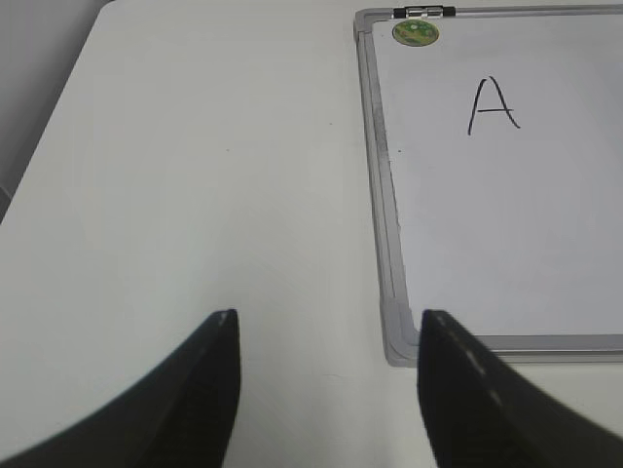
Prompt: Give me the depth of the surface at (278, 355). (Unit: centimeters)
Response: 34.9 centimeters.

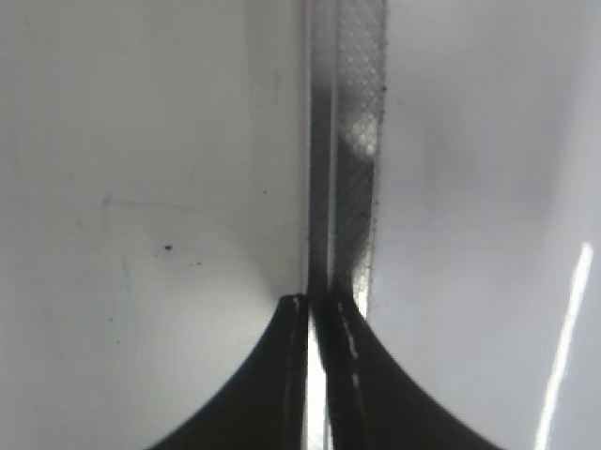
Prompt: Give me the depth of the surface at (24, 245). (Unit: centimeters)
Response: 10.5 centimeters.

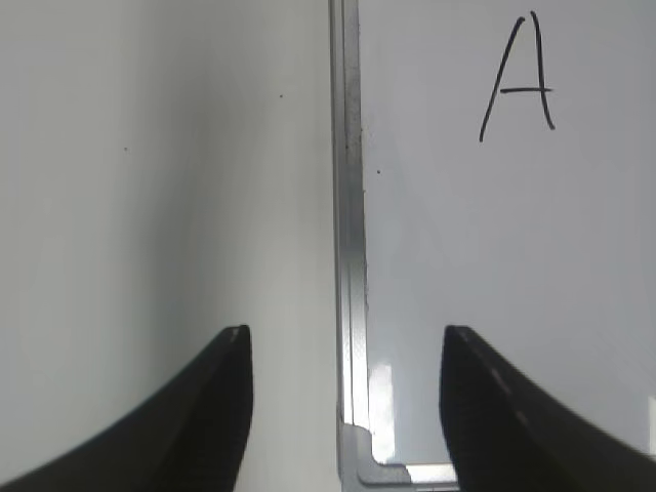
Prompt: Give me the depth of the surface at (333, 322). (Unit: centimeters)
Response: 33.2 centimeters.

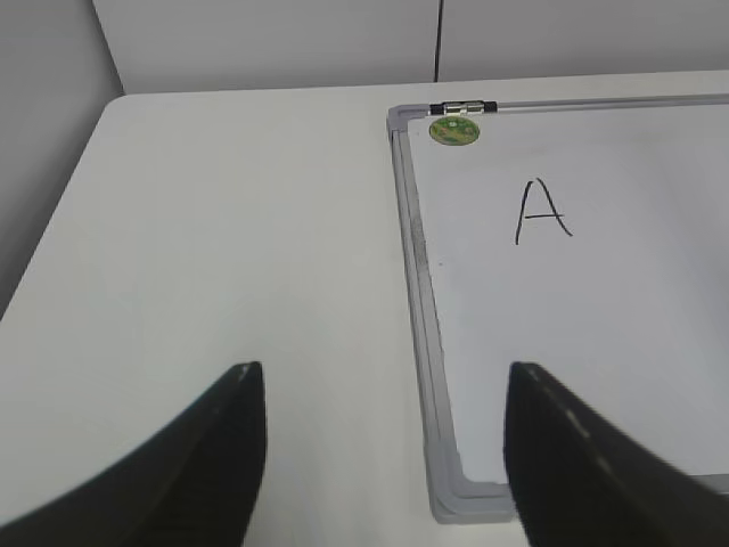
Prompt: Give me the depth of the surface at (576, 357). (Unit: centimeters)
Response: 41.7 centimeters.

